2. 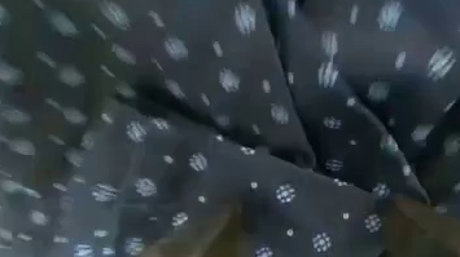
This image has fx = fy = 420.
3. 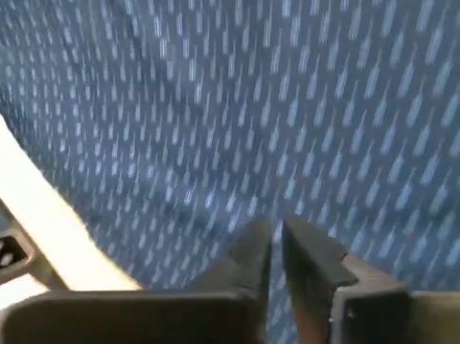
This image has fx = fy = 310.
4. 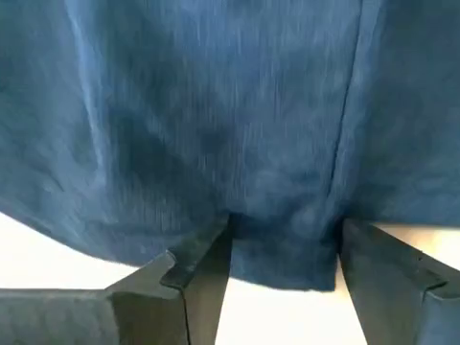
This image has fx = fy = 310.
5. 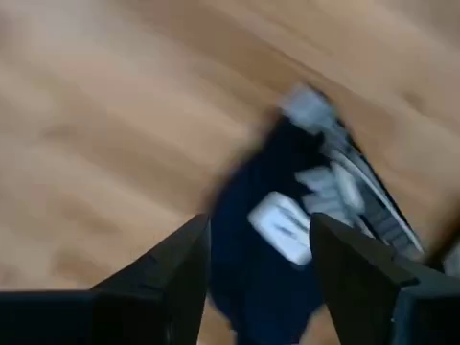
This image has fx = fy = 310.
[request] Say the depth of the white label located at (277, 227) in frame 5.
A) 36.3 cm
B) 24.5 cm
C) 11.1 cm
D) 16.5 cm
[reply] B)
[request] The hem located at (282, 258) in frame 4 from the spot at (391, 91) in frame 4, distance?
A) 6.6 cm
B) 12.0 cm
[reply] A)
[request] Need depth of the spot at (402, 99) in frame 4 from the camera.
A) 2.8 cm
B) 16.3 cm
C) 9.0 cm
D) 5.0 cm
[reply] C)
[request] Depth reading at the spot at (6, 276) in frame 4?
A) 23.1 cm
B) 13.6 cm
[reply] B)
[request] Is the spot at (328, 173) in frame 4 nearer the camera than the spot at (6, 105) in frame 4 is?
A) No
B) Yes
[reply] B)
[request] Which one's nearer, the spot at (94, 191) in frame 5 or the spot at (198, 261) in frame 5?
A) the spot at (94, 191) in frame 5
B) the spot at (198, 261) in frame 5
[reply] B)
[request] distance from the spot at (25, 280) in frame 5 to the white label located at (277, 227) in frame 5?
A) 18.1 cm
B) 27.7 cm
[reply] B)
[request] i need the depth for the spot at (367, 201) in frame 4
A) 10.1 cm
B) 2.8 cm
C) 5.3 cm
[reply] A)
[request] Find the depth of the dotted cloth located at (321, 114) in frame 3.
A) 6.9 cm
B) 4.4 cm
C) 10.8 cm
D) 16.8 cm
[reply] D)
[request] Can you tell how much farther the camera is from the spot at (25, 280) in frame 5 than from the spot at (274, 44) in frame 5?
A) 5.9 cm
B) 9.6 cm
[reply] B)
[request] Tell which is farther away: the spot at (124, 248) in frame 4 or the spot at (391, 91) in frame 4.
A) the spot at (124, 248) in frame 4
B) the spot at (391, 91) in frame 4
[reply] A)
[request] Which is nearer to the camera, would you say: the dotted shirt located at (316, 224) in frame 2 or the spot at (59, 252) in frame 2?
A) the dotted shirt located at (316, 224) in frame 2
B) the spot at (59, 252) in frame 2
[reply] A)
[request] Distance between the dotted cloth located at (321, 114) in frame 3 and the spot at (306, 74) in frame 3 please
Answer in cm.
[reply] 2.2 cm
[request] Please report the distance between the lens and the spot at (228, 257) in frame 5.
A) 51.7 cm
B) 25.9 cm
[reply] B)
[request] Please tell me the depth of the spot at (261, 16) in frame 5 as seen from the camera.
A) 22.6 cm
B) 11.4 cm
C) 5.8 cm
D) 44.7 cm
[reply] A)
